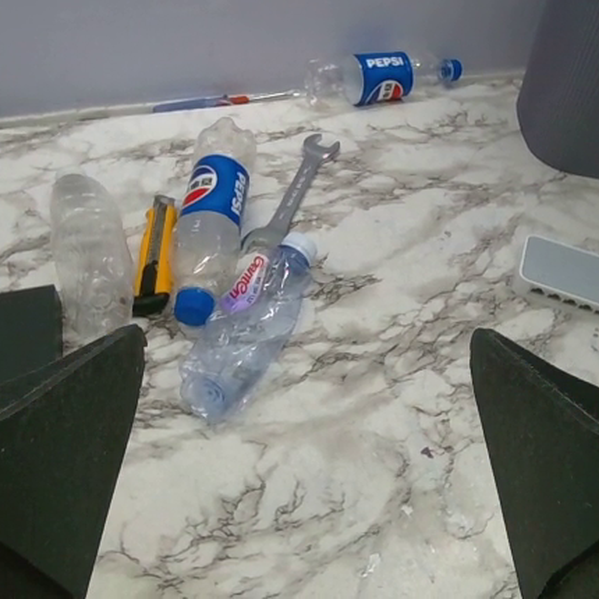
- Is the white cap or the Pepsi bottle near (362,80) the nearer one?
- the white cap
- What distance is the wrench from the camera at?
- ~52.9 cm
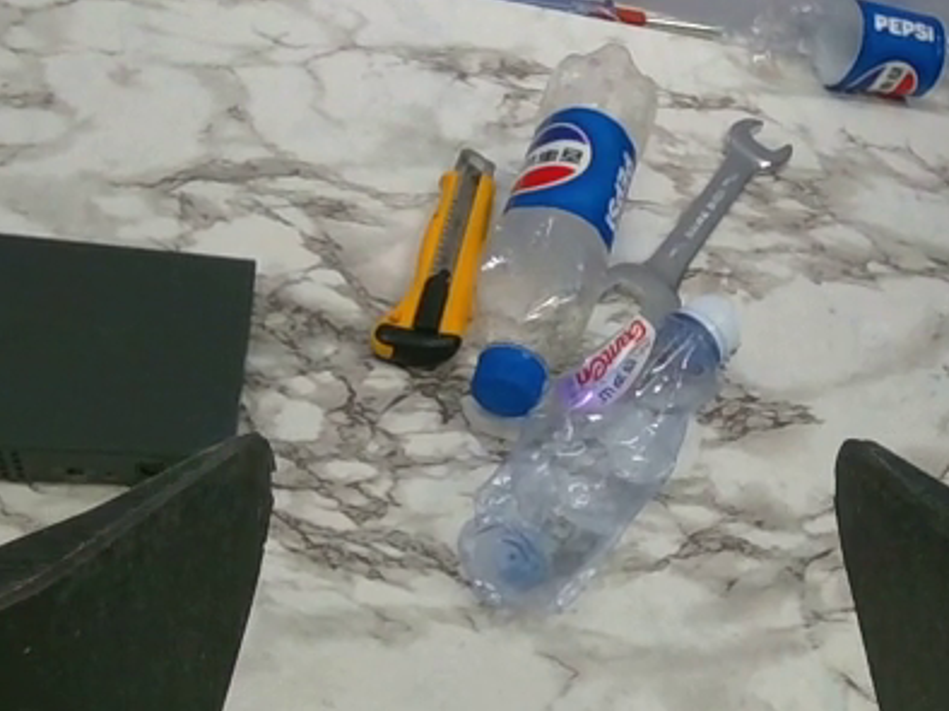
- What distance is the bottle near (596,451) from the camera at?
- ~41.5 cm
